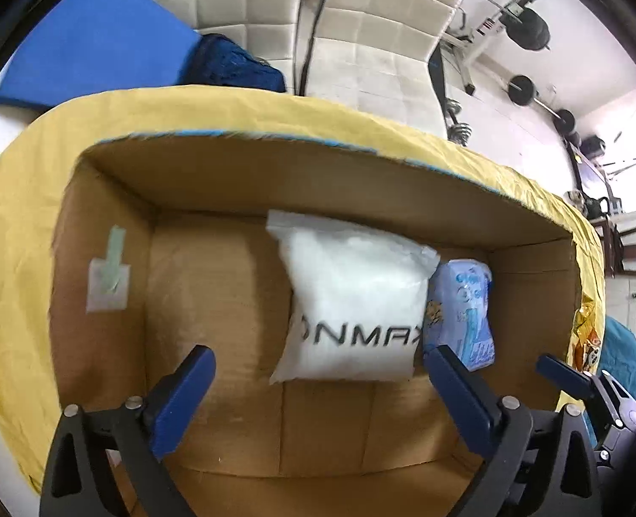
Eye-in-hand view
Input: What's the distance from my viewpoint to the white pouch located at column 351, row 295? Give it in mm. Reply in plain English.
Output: Its depth is about 161 millimeters.
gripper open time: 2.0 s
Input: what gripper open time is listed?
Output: The listed gripper open time is 2.0 s.
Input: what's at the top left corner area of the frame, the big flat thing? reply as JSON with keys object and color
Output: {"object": "flat panel or pad", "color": "blue"}
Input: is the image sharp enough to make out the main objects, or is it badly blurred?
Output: It's sharp enough, the main objects are easy to make out.
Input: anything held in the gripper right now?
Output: nothing, jaws are open
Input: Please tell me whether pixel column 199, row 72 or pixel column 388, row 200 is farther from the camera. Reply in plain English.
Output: The farther one is pixel column 199, row 72.
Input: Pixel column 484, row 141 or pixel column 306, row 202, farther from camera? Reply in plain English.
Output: Pixel column 484, row 141, by depth.
